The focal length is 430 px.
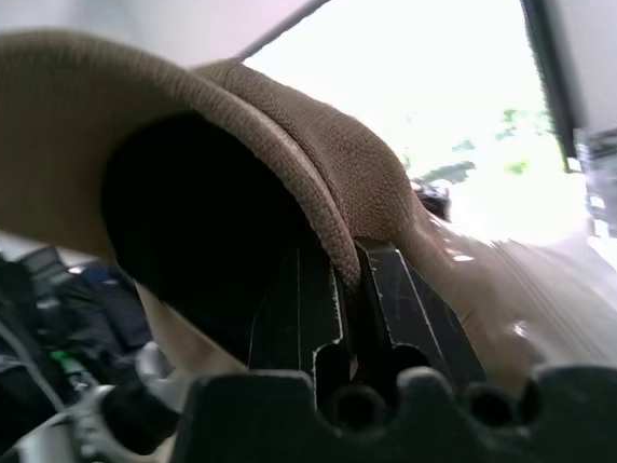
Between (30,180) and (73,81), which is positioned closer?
(73,81)

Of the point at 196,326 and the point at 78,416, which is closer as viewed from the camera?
the point at 196,326

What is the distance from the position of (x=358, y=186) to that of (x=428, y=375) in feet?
0.194

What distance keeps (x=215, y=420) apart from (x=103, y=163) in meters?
0.100

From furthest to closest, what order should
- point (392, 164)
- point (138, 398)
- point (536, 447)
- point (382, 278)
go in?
1. point (138, 398)
2. point (392, 164)
3. point (382, 278)
4. point (536, 447)

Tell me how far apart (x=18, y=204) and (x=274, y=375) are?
0.112m

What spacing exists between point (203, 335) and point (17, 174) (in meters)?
0.073

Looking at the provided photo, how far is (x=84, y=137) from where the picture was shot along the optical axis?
4.47 inches

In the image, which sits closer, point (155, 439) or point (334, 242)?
point (334, 242)

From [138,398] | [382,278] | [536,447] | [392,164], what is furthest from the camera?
[138,398]

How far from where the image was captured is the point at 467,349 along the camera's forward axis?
67 millimetres

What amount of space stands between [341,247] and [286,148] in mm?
21

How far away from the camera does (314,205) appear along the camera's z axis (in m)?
0.078

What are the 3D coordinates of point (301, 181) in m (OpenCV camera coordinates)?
(-0.001, -0.009, 0.078)

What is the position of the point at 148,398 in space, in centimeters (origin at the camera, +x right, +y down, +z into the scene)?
(-11.2, 11.7, 29.5)

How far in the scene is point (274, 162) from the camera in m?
0.078

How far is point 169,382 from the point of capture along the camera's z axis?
288 millimetres

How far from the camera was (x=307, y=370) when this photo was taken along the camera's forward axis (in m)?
0.068

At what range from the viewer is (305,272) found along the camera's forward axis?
0.253 ft

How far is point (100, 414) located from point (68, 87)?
11.07 inches

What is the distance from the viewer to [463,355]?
67 millimetres

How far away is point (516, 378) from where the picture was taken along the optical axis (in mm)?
109

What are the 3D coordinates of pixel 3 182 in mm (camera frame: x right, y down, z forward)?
(-87, -14, 120)
